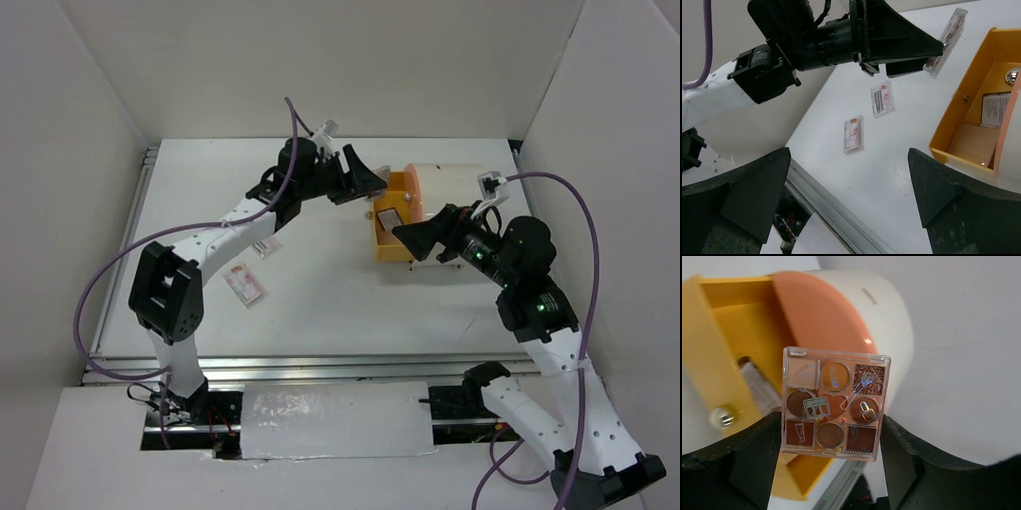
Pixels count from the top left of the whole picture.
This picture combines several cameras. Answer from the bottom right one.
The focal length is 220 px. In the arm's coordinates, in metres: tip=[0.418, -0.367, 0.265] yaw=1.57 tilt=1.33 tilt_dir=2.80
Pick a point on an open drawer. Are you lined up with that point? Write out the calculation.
Open drawer: pixel (692, 329)
Going straight down, the gripper lands at: (830, 419)
Offset right in the image ~ -0.058 m
Offset up in the image ~ 0.076 m
Image right, in the arm's axes = (cos(yaw), sin(yaw)) = (cos(1.57), sin(1.57)) = (0.001, 1.000)
Image up, in the arm's axes = (-sin(yaw), cos(yaw)) = (-1.000, 0.001)
Move = offset right * image right + offset up * image up = -0.058 * (0.001, 1.000) + 0.076 * (-1.000, 0.001) = (-0.076, -0.058) m
Target = tip + move = (0.418, -0.367) + (-0.076, -0.058) = (0.342, -0.425) m
Length of the move = sqrt((-0.076)**2 + (-0.058)**2) = 0.096 m
Lined up (within 0.02 m)? 0.096 >= 0.02, so no
